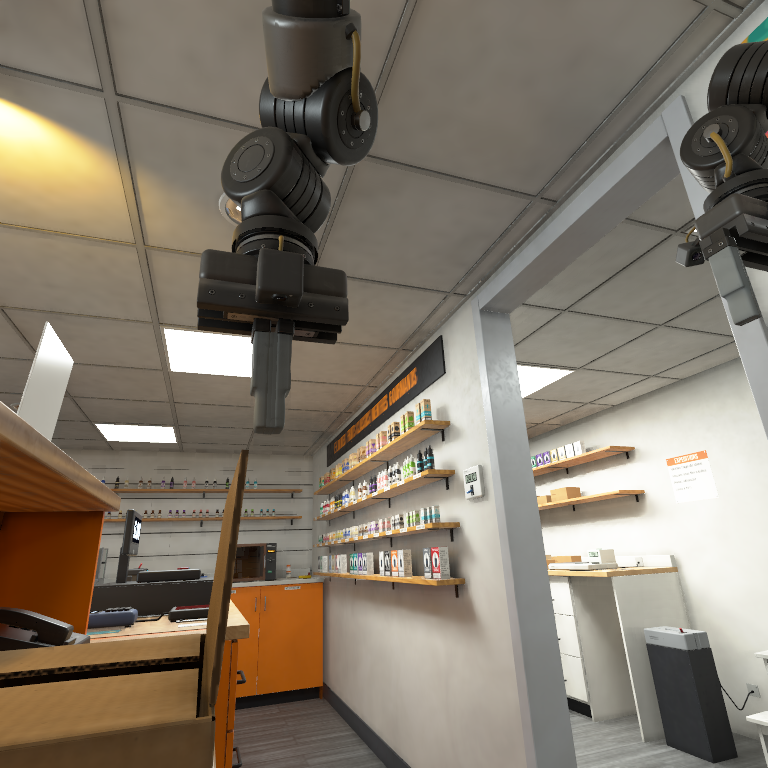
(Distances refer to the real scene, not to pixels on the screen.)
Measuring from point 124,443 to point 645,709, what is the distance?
14.176 ft

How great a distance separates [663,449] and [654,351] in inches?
37.50

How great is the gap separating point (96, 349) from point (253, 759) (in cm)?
243.0

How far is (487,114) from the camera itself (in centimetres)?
121.5

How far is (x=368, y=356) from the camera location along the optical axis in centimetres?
264.2

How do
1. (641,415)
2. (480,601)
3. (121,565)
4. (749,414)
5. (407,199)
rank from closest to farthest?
(407,199) → (121,565) → (480,601) → (749,414) → (641,415)

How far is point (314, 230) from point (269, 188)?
0.06 m

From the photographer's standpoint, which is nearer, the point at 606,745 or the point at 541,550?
the point at 541,550

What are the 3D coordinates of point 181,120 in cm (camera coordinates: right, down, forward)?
(-50.8, -66.1, 119.3)

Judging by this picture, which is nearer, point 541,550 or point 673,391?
point 541,550

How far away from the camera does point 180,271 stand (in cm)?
180.3

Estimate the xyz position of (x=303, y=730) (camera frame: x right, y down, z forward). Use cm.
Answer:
(-52.8, 227.4, 311.9)

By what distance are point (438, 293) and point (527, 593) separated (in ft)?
3.94

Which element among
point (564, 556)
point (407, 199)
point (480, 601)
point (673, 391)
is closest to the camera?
point (407, 199)

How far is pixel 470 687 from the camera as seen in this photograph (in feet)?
6.00

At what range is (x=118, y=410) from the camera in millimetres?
3349

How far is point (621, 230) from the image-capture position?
1.69m

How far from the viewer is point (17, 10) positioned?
94.4cm

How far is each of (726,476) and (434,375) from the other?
6.680 ft

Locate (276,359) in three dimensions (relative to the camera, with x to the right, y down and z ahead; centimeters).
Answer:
(-8.0, -1.8, 35.3)

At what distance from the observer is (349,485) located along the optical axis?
3.64 meters

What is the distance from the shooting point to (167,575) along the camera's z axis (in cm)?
160.4

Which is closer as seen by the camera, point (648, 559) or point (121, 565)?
point (121, 565)
